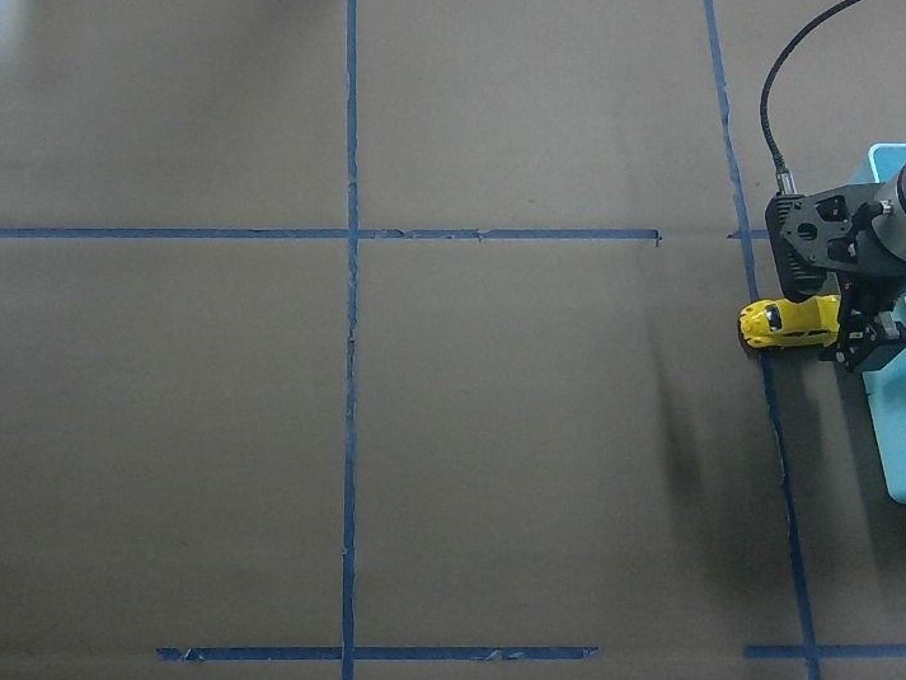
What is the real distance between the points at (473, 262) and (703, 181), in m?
0.264
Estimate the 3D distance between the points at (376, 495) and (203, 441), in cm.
16.7
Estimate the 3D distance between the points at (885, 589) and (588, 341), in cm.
33.6
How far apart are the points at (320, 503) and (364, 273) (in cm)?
23.3
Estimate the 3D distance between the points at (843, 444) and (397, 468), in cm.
41.6
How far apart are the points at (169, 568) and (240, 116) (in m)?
0.470
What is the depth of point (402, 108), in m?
0.952
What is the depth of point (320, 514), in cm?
79.8
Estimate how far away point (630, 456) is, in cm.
82.1
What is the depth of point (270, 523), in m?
0.796
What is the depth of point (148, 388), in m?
0.839
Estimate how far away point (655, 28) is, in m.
0.991
